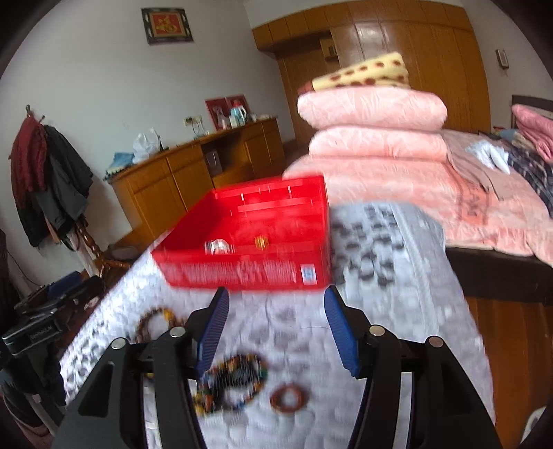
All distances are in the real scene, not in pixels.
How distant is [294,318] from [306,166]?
755 millimetres

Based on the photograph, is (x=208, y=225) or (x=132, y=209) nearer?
(x=208, y=225)

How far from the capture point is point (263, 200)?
1.432 feet

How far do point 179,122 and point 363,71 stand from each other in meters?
2.016

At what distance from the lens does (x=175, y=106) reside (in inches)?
72.40

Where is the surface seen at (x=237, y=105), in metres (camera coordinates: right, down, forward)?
(-0.561, -1.868, 2.593)

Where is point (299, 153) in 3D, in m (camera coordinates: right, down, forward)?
(0.366, -1.286, 3.143)

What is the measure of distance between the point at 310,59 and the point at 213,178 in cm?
306.0

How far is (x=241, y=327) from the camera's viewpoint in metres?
0.220

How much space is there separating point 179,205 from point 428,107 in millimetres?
1791

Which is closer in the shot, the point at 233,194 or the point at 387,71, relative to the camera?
the point at 233,194

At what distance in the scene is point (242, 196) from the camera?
0.440 meters

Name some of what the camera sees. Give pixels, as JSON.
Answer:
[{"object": "multicoloured bead bracelet", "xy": [238, 383]}, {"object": "small reddish ring-shaped bracelet", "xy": [289, 398]}]

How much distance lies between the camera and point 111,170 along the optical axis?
3.969 feet

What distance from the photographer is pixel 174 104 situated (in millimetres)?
1819

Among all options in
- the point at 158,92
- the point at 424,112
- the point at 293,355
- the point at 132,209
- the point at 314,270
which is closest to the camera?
the point at 293,355

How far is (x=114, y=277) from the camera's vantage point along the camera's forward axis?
1267 millimetres

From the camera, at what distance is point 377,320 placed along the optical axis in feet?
0.610
